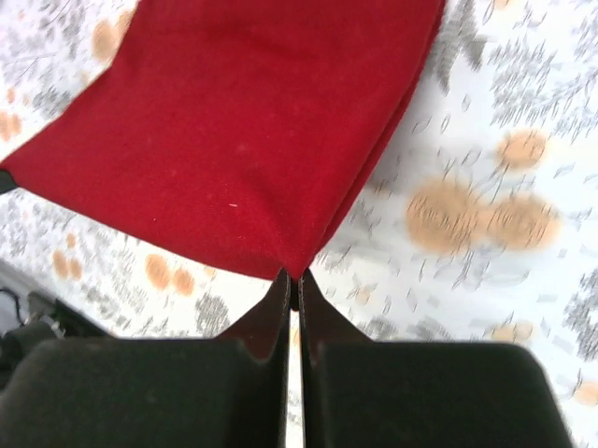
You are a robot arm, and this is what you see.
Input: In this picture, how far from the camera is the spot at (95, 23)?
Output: about 14.5 inches
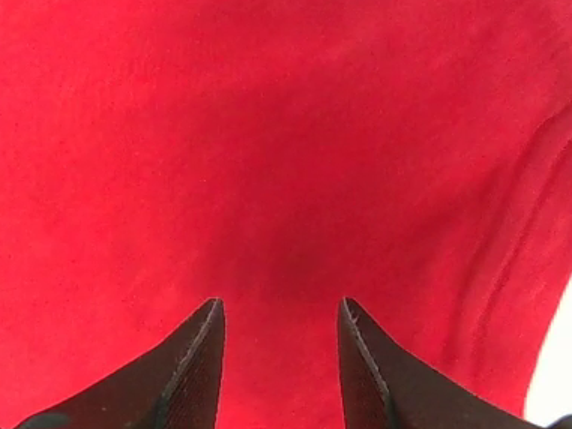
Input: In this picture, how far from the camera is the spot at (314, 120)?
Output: about 5.8 inches
